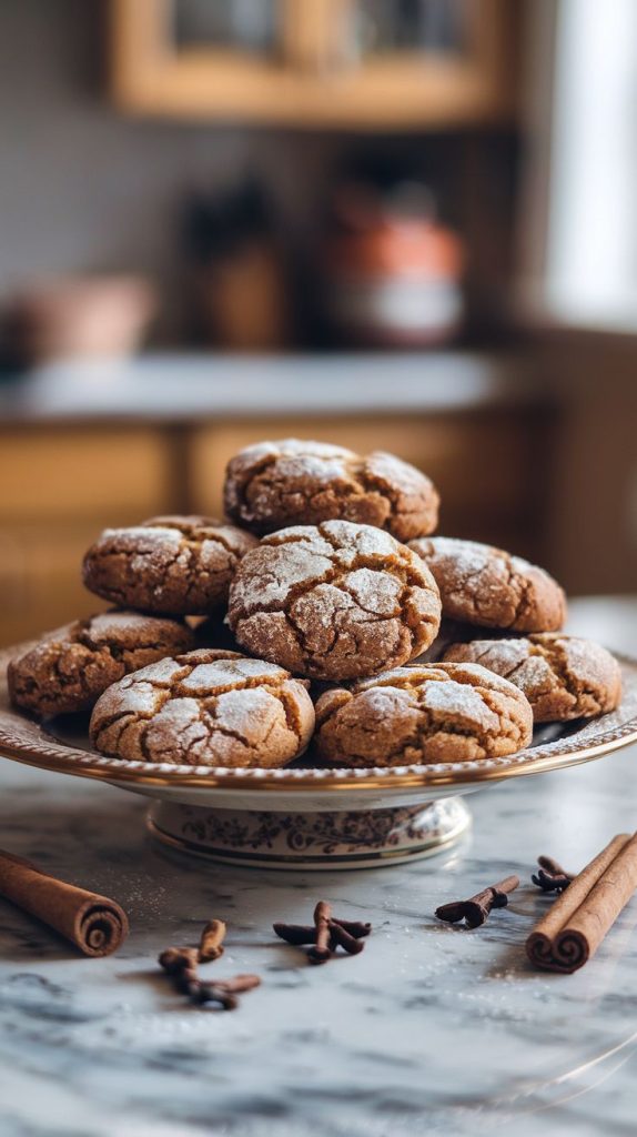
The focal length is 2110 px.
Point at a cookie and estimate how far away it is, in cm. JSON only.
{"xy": [204, 713], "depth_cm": 60.5}
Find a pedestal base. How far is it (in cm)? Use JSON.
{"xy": [311, 834], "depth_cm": 63.6}
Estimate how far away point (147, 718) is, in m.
0.610
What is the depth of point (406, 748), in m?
0.606
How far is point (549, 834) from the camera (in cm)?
67.3
